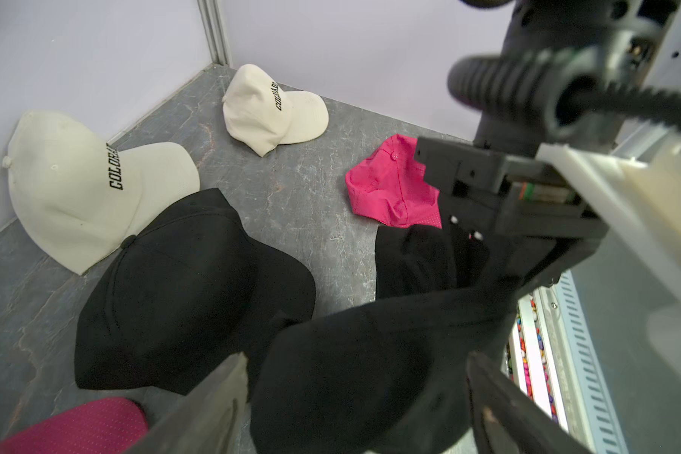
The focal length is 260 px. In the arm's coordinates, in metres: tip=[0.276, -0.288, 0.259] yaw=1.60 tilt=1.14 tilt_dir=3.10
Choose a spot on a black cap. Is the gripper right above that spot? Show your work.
Black cap: pixel (197, 294)
Spot straight below the gripper: (322, 414)
Gap right in the picture ≈ -0.128 m
Gap up in the picture ≈ 0.082 m
Picture right, in the arm's axes = (cos(yaw), sin(yaw)) = (cos(1.60), sin(1.60)) = (-0.029, 1.000)
Picture up, in the arm's axes = (-sin(yaw), cos(yaw)) = (-1.000, -0.029)
Move = gap right × picture right + gap up × picture up = -0.128 × (-0.029, 1.000) + 0.082 × (-1.000, -0.029) = (-0.078, -0.130) m
New position = tip + move = (0.276, -0.288) + (-0.078, -0.130) = (0.198, -0.418) m
Length of the move = √((-0.078)² + (-0.130)²) = 0.152 m
Lined up (within 0.02 m)? 0.152 ≥ 0.02, so no
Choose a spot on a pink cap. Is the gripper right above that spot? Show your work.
Pink cap: pixel (389, 191)
Spot straight below the gripper: (322, 414)
Gap right in the picture ≈ 0.103 m
Gap up in the picture ≈ 0.315 m
Picture right, in the arm's axes = (cos(yaw), sin(yaw)) = (cos(1.60), sin(1.60)) = (-0.029, 1.000)
Picture up, in the arm's axes = (-sin(yaw), cos(yaw)) = (-1.000, -0.029)
Move = gap right × picture right + gap up × picture up = 0.103 × (-0.029, 1.000) + 0.315 × (-1.000, -0.029) = (-0.318, 0.094) m
New position = tip + move = (0.276, -0.288) + (-0.318, 0.094) = (-0.042, -0.194) m
Length of the move = √((-0.318)² + 0.094²) = 0.332 m
Lined up (within 0.02 m)? 0.332 ≥ 0.02, so no
